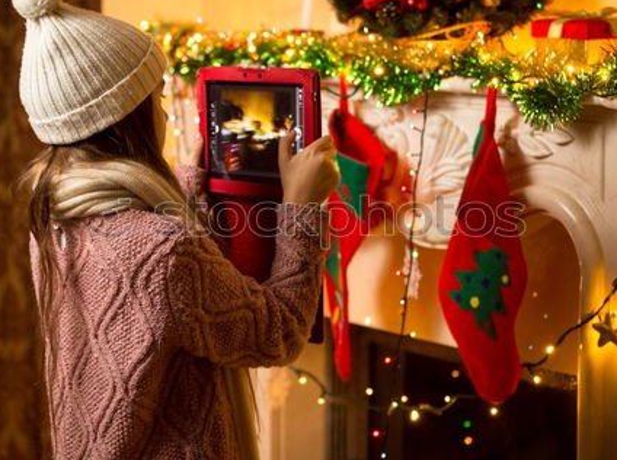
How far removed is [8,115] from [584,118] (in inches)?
67.6

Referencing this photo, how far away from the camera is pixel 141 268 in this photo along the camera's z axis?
4.84 ft

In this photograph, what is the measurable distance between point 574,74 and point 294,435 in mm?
1246

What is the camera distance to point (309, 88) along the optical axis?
1810 millimetres

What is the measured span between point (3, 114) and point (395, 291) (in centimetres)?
125

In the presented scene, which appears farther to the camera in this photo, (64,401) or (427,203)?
(427,203)

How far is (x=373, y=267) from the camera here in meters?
2.56

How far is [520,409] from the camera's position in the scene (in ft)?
8.57

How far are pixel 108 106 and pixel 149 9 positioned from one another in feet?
5.70

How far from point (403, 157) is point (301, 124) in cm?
55

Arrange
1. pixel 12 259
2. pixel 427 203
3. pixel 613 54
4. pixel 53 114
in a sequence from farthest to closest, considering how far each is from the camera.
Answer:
1. pixel 12 259
2. pixel 427 203
3. pixel 613 54
4. pixel 53 114

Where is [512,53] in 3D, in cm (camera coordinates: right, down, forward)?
(36, -31, 218)

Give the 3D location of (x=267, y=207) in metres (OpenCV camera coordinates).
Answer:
(-0.06, -0.03, 1.85)

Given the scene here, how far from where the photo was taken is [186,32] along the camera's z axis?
2548 millimetres

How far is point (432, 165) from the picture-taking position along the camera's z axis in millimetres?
2273

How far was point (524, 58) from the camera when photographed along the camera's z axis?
202 cm

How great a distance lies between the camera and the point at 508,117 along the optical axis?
2.13 metres

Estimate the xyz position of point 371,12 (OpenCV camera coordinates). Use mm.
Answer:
(115, -396, 2269)

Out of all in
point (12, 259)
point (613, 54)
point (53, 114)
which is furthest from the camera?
point (12, 259)

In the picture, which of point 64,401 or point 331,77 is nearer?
point 64,401

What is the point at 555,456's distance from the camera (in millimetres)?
2600

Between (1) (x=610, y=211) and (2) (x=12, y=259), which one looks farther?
(2) (x=12, y=259)

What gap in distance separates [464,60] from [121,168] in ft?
2.55
